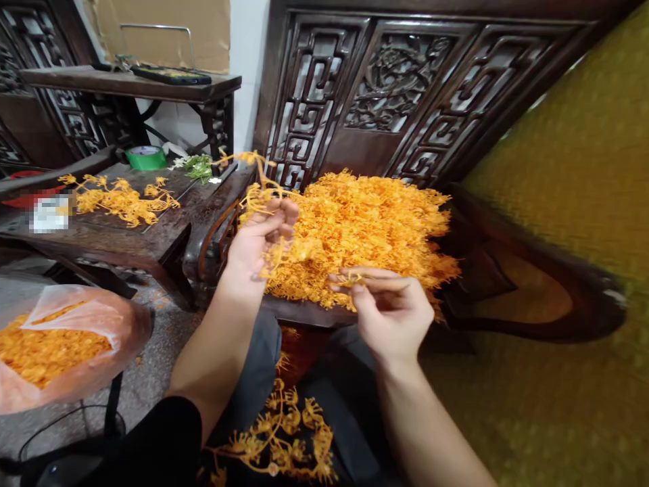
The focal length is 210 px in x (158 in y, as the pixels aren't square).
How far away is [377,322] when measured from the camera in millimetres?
246

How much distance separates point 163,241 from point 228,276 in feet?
0.666

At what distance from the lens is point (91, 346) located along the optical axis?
345mm

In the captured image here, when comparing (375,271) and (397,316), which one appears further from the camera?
(375,271)

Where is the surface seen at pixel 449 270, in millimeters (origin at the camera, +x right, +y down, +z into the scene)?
(268, 84, 626)

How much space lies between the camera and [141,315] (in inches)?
19.84

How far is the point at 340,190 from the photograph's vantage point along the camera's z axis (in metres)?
0.528

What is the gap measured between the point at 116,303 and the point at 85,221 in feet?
1.012

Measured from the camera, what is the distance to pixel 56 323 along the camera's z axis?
1.049 ft

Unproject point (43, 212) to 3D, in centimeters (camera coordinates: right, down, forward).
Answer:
(-50.6, -7.7, 24.4)

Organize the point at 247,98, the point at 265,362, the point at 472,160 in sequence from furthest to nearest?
the point at 472,160 → the point at 247,98 → the point at 265,362

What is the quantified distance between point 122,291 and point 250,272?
676 mm

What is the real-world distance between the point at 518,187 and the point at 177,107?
35.64 inches

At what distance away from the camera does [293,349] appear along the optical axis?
1.851 feet

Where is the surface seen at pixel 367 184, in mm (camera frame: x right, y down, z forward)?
(85, -171, 529)

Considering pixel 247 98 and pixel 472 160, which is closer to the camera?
pixel 247 98

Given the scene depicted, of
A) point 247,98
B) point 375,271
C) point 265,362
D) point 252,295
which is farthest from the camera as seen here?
point 247,98

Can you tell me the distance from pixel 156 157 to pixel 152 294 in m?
0.649

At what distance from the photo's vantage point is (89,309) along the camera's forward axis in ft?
1.209

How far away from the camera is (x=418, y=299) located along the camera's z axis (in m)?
0.262

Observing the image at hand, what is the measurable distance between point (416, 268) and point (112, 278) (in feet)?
2.789

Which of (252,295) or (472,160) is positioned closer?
(252,295)

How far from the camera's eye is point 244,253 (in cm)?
23.9
